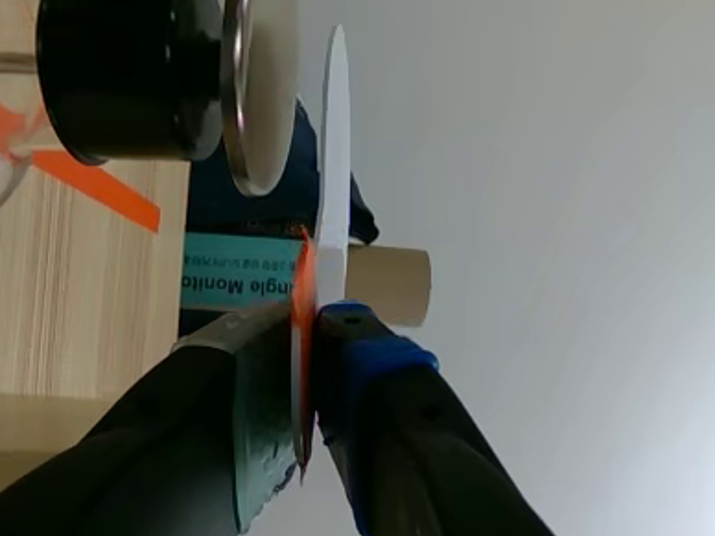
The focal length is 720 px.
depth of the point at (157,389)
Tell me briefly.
It's 9.1 cm away.
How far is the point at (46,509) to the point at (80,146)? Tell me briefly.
Best guess: 9.3 cm.
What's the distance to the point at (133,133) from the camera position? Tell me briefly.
Maybe 14.0 cm.
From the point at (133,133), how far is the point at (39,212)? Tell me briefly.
Around 25.1 cm.
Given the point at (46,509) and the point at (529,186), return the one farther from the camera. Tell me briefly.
The point at (529,186) is more distant.
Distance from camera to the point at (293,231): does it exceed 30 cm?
yes
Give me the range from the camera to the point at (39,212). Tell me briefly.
I'd estimate 36.3 cm.
